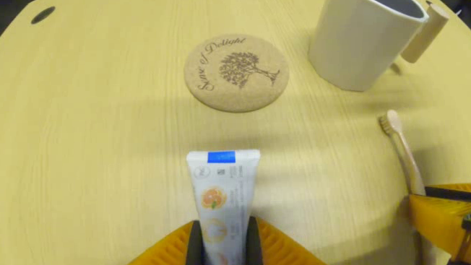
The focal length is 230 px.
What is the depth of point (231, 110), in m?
0.19
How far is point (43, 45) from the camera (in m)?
0.25
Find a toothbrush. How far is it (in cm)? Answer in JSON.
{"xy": [392, 126], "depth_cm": 17.6}
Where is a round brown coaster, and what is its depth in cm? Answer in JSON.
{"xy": [235, 65], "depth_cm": 21.2}
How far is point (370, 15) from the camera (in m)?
0.12
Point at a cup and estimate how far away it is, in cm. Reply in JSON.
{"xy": [376, 27], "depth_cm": 12.2}
